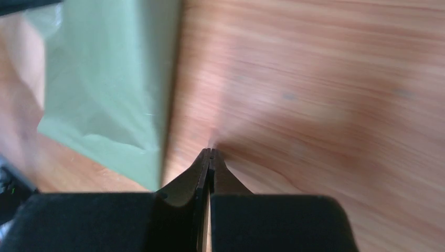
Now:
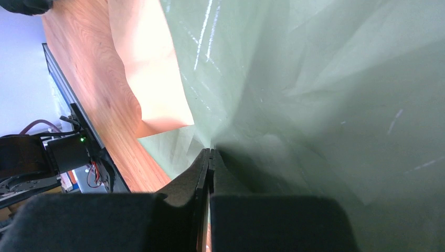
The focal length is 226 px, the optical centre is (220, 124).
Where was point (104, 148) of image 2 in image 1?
[36, 189]
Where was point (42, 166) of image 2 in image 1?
out of view
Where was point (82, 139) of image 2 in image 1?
[13, 191]
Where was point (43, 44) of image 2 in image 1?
out of view
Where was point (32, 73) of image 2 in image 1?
out of view
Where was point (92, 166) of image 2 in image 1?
hidden
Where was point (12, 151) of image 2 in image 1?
out of view
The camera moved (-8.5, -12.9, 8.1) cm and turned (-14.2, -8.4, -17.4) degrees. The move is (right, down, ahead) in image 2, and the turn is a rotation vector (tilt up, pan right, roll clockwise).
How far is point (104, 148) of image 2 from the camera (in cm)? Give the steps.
Same point in image 1: (36, 189)
Lens distortion: small
Corrected for the turn = (36, 189) rotated by (14.2, 8.4, 17.4) degrees = (85, 82)
Parallax in y = 82 - 148 = -66 px
Pixels from centre = 82 - 124 = -42 px
Depth = (focal length * move down - pixels from centre * move ahead) / parallax = (226 * (-12.9) - (-42) * 8.1) / (-66) = (-2915.4 - (-340.2)) / (-66) = -2575.2 / (-66) = 39.0 cm
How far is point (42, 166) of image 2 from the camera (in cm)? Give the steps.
Same point in image 1: out of view, so can't triangulate
Depth ≈ 35.4 cm
